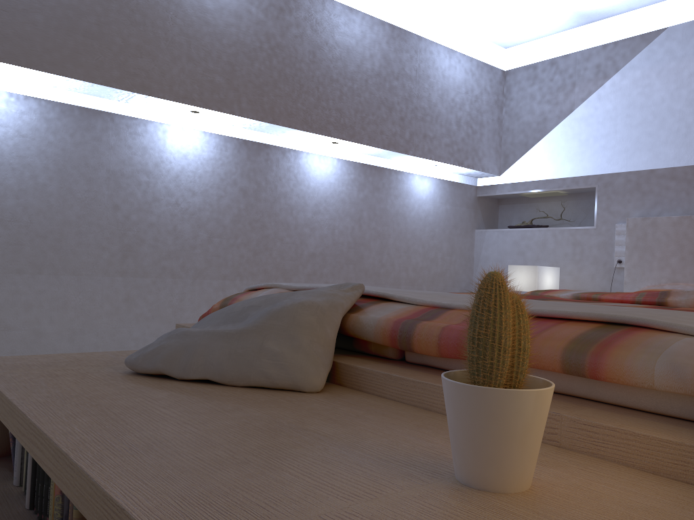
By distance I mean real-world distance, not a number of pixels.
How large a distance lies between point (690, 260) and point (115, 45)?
3.34 metres

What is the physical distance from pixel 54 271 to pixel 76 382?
182cm

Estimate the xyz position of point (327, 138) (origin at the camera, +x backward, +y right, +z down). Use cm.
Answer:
(-368, -12, -74)

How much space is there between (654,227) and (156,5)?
3107mm

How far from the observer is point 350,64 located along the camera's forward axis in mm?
3735

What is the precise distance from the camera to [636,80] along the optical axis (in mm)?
3934

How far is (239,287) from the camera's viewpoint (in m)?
3.51

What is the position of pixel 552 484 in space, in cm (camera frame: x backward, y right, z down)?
(-78, 27, 29)

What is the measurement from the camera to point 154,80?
9.66ft

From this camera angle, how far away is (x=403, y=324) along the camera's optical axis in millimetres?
1354

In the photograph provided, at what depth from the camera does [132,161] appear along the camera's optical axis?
10.2 feet

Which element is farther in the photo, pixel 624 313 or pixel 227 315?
pixel 227 315

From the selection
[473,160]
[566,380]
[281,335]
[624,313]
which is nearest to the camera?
[566,380]

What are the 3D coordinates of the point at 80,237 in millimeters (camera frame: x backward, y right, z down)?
(-2949, -1305, -111)

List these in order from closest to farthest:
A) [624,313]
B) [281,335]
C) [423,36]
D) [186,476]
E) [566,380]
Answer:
[186,476]
[566,380]
[624,313]
[281,335]
[423,36]

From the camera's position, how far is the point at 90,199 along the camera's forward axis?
9.76ft

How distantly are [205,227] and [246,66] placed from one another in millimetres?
908

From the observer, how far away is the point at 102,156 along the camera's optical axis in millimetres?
3007

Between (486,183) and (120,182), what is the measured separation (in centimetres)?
289

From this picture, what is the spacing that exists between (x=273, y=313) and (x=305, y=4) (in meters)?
2.68

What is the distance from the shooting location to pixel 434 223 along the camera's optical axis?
15.0ft

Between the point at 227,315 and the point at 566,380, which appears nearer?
the point at 566,380
